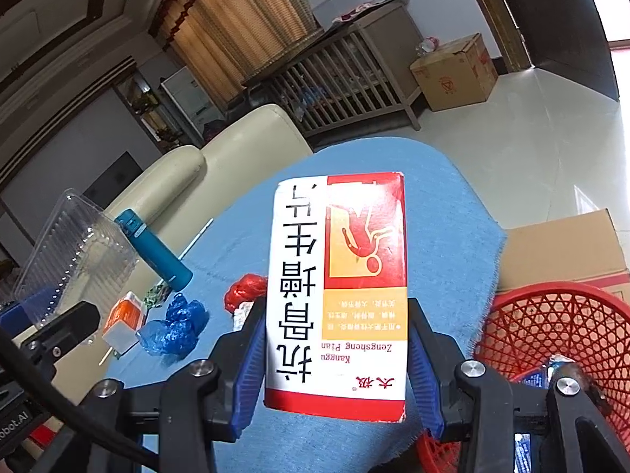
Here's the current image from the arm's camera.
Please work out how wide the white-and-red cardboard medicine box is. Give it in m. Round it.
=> 0.04 m
